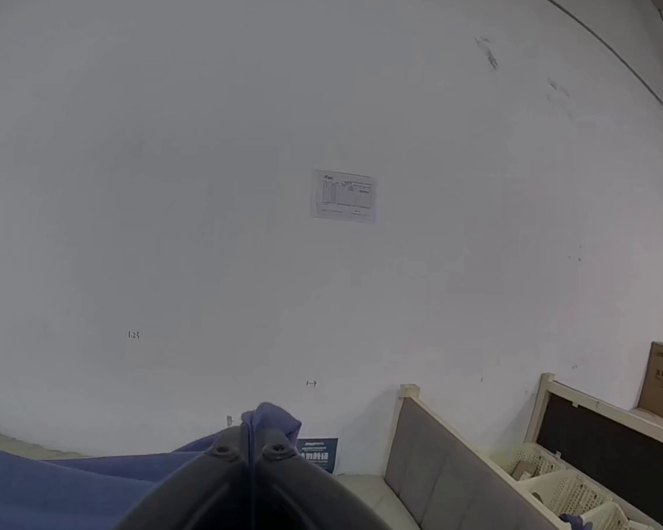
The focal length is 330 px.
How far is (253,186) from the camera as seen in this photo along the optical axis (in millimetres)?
1039

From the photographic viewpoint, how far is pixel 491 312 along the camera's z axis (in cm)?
128.5

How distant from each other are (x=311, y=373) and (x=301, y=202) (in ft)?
1.870

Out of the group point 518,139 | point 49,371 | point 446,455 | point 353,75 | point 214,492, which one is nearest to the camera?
point 214,492

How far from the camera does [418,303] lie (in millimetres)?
1191

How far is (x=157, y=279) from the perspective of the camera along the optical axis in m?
0.954

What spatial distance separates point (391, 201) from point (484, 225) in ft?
1.392

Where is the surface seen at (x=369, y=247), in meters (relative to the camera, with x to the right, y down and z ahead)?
(0.131, -0.060, 1.141)

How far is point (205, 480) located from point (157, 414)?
112.6cm

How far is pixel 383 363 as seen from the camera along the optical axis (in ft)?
3.790

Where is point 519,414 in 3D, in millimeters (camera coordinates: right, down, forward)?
(935, 673, 1357)

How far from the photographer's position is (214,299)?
3.292 ft

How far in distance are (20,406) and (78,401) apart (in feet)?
0.941

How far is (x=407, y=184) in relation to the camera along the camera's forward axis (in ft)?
3.878

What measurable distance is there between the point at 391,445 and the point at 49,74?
6.244ft

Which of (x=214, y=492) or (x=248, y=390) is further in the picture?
(x=248, y=390)

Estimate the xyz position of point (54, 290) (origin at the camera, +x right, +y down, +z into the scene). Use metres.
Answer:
(-0.924, 0.073, 0.850)

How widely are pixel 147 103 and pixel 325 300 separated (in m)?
0.918

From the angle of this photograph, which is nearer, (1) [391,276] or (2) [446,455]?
(2) [446,455]

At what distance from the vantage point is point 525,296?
1340 mm

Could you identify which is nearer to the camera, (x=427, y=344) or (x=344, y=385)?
(x=344, y=385)

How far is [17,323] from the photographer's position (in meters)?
0.800

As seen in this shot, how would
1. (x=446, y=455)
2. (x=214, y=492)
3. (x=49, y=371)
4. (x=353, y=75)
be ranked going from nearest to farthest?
(x=214, y=492), (x=446, y=455), (x=49, y=371), (x=353, y=75)
